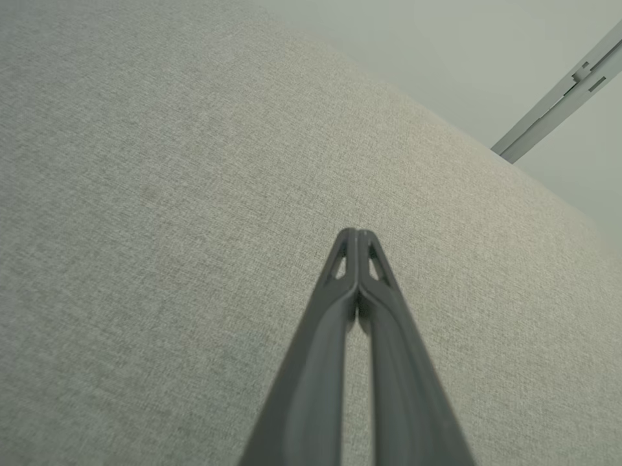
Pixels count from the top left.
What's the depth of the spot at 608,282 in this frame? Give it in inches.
Somewhere near 11.7 inches.
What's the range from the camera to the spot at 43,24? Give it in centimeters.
The depth is 21.4 centimeters.
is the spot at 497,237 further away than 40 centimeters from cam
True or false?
false
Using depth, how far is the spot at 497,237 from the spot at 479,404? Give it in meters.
Somewhere around 0.146 meters.
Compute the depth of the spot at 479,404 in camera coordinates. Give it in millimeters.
Close to 173 millimeters.
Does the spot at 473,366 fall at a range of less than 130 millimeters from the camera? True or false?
false
